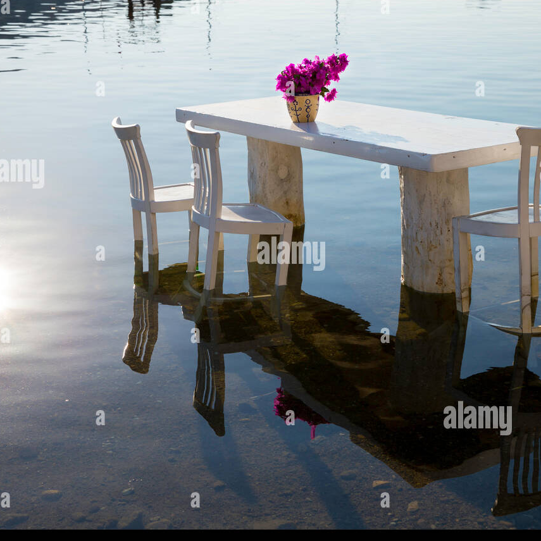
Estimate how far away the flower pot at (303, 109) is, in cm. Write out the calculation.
Opposite edges: (286, 107), (319, 107)
Real size ≈ 20.2 cm
Size in the image = 319 - 286 = 33 px
Focal length ≈ 860 px
Depth = focal length × real size / size in the image = 860 × 20.2 / 33 = 526.4 cm
